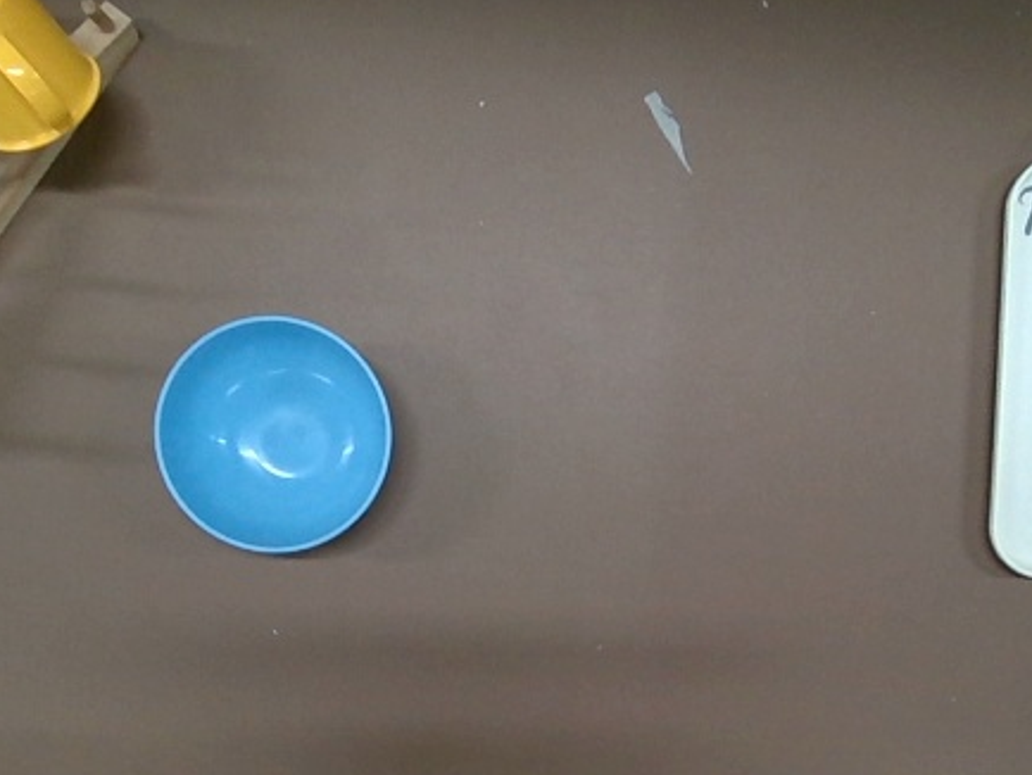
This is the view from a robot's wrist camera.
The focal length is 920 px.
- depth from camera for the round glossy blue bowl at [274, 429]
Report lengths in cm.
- Around 56.1 centimetres.
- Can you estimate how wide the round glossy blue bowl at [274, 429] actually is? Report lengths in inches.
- Around 5.3 inches.
